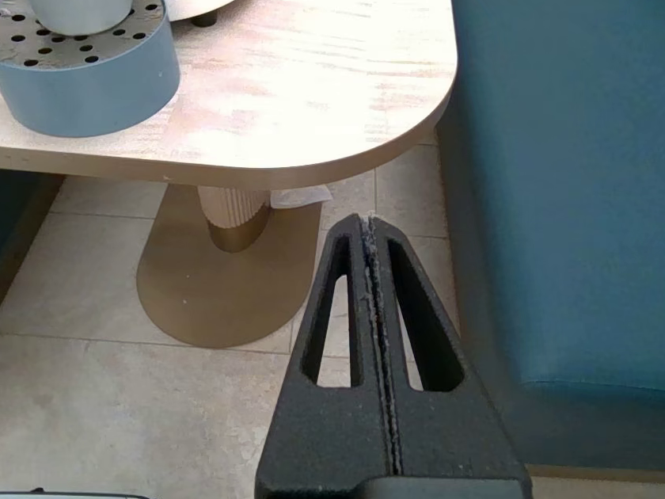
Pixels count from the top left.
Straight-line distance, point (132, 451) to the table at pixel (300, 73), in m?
0.782 meters.
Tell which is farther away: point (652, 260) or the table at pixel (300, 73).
Point (652, 260).
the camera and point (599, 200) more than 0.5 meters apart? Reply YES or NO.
YES.
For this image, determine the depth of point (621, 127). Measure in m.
0.819 meters.
